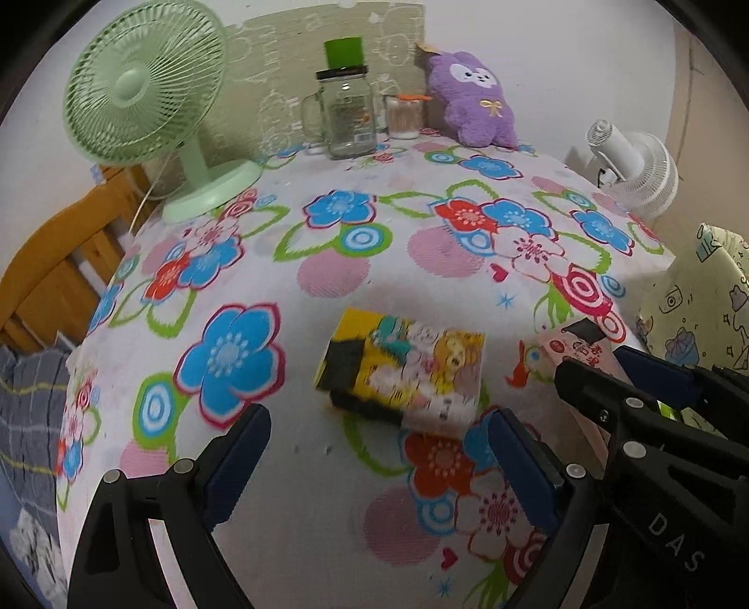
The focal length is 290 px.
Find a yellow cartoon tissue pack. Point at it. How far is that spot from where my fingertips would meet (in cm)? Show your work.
Where the fingertips would meet: pixel (376, 402), depth ≈ 13.1 cm
Yellow cartoon tissue pack: pixel (422, 371), depth ≈ 12.5 cm
Forward = object depth - fingertip depth = 12.5 - 13.1 = -0.6 cm
Right of the fingertips ≈ 2.0 cm
Down from the fingertips ≈ -1.5 cm
Distance = √(forward² + right² + down²) = √((-0.6)² + 2.0² + (-1.5)²) = 2.6 cm
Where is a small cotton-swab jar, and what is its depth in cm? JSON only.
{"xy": [404, 110], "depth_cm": 36.6}
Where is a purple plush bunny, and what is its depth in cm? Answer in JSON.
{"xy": [480, 115], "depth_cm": 34.2}
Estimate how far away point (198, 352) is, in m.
0.17
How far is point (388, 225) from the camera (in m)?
0.24
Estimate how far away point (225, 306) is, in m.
0.20
